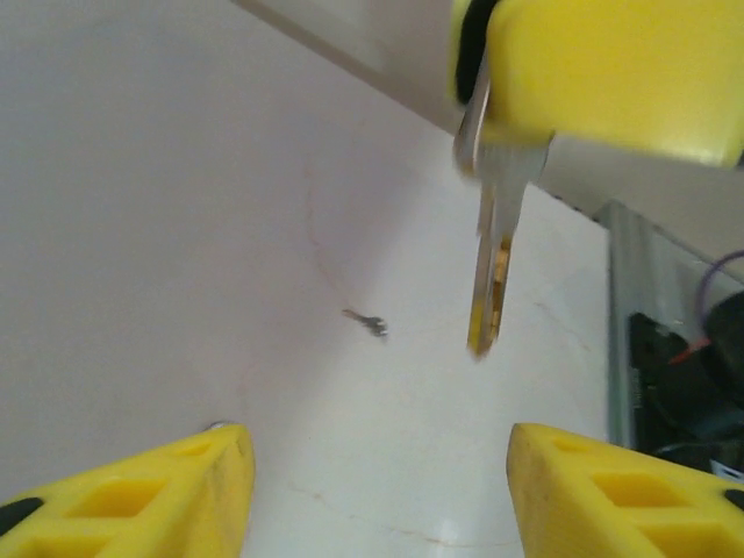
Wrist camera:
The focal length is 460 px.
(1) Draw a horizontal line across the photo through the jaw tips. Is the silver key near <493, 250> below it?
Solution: No.
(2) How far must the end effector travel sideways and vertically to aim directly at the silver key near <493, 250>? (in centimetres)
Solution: Right by 1.8 centimeters, up by 4.4 centimeters.
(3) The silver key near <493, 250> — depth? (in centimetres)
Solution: Approx. 7.3 centimeters.
